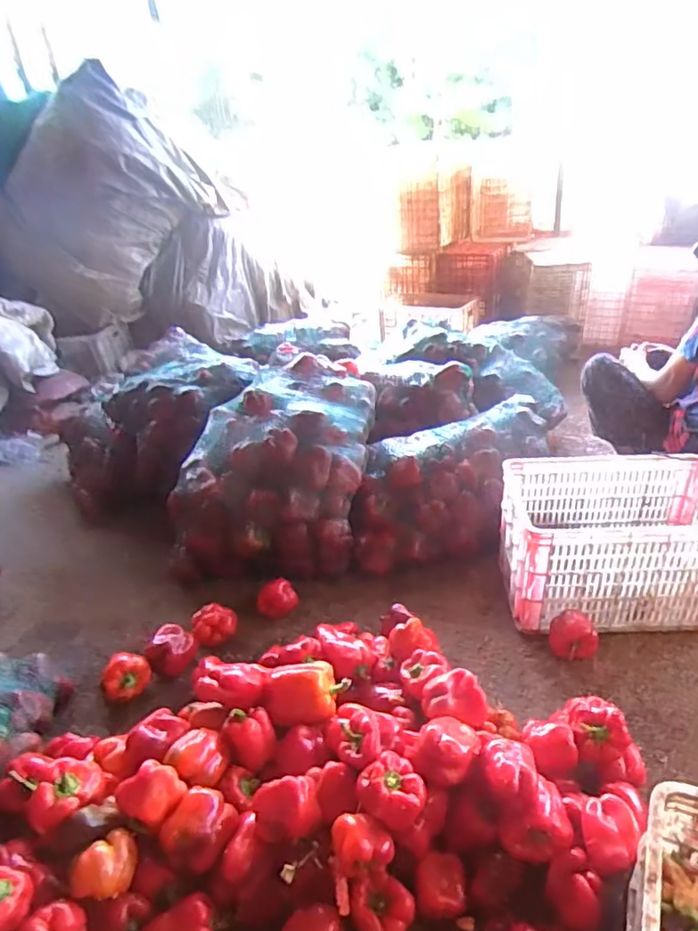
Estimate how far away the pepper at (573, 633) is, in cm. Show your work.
Endpoints: (547, 636), (598, 636)
Physical span: about 11.1 cm
Span in pixels = 598 - 547 = 51 px
Focal length: about 580 px
Distance = focal length * physical span / span in pixels = 580 * 11.1 / 51 = 126.2 cm
